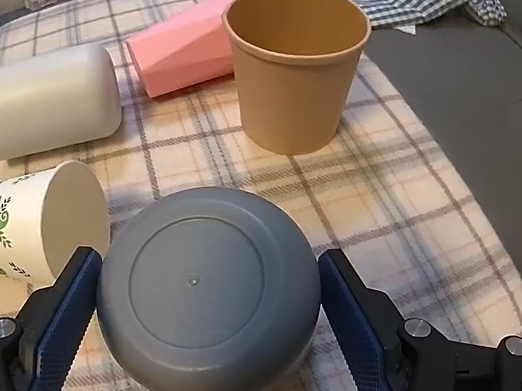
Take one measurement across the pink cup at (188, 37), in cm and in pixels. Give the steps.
Physical size ~ 5.9 cm
Edge pixels: (178, 11), (206, 81)
Size in pixels = sqrt((206 - 178)**2 + (81 - 11)**2) = 75 px
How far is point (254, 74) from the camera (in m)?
0.208
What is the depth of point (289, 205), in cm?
23.0
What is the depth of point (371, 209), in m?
0.222
